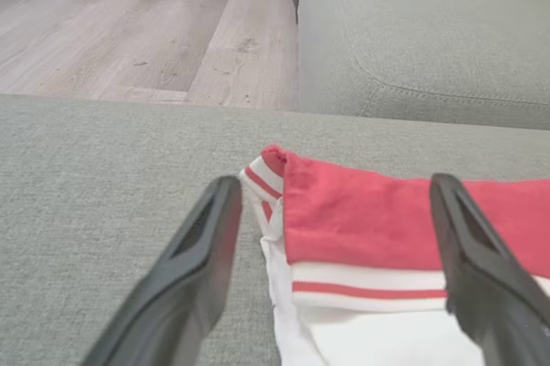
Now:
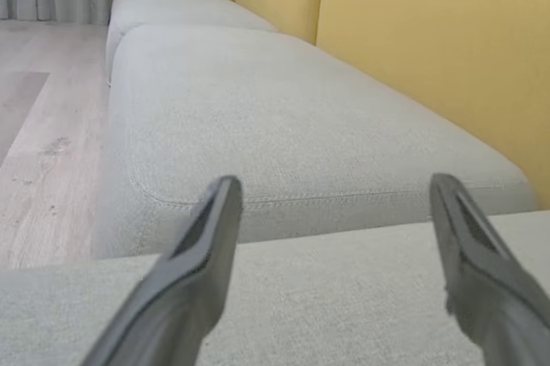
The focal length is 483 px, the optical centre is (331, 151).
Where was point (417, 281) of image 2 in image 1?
out of view
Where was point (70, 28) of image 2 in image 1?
out of view
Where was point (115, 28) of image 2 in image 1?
out of view
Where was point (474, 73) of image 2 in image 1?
out of view
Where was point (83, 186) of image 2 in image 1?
[270, 82]
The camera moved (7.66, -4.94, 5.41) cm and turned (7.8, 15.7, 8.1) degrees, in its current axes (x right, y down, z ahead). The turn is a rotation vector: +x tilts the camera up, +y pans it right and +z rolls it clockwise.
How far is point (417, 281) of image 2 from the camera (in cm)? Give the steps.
In image 1: out of view, so can't triangulate
Depth ≈ 32.5 cm
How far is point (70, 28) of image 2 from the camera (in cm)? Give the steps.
In image 1: out of view, so can't triangulate
Depth ≈ 295.6 cm
